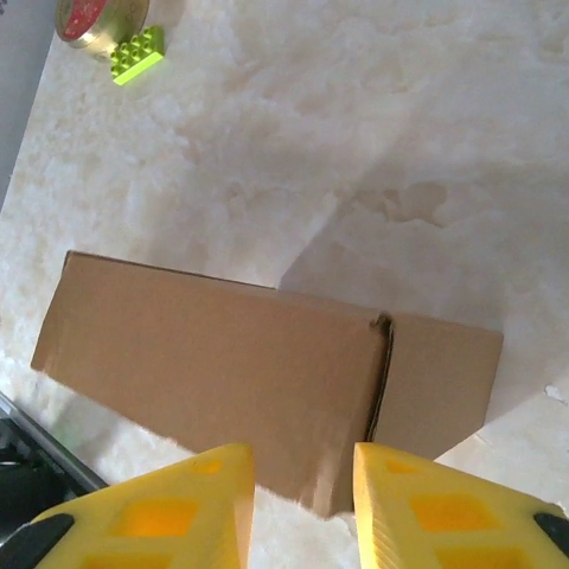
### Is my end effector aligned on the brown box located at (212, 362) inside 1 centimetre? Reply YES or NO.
NO.

